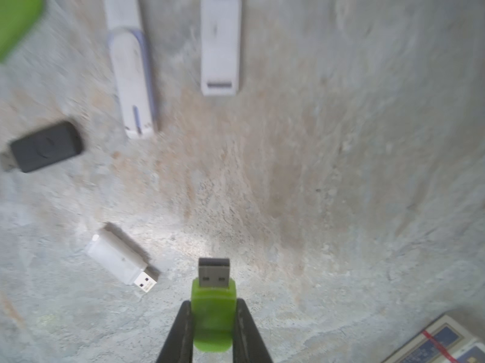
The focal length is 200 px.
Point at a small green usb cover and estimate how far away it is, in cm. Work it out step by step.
Location: (213, 296)
Opposite edges: (191, 305), (236, 305)
Size in pixels = 236 - 191 = 45 px
Physical size ~ 1.8 cm
Distance = focal length * physical size / size in pixels = 200 * 1.8 / 45 = 8.0 cm
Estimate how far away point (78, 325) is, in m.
0.16
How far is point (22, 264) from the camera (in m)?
0.15
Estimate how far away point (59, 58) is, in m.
0.12
